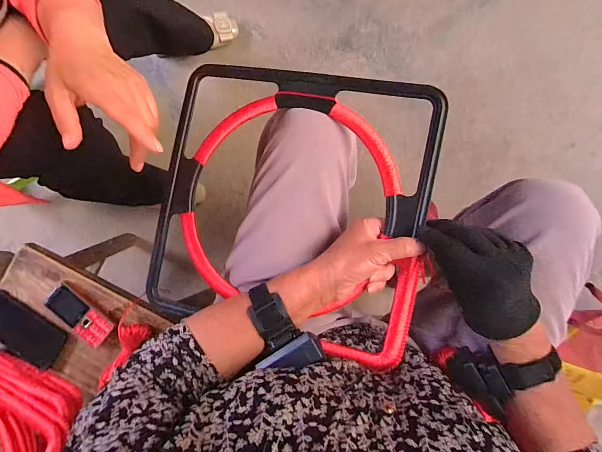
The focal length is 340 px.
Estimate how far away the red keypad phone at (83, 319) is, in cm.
59.3
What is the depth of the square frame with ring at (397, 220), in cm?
40.9
